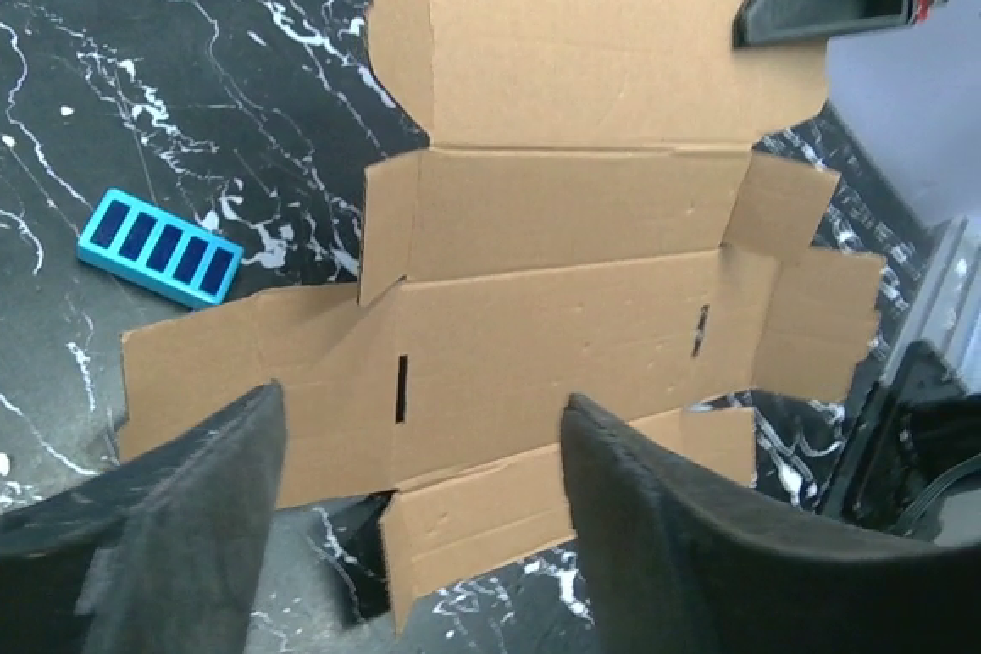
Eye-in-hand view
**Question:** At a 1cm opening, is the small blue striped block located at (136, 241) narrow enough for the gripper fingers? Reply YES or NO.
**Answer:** NO

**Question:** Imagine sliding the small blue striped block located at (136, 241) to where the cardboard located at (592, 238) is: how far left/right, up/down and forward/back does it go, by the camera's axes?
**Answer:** 18.0cm right / 0.2cm up / 0.5cm forward

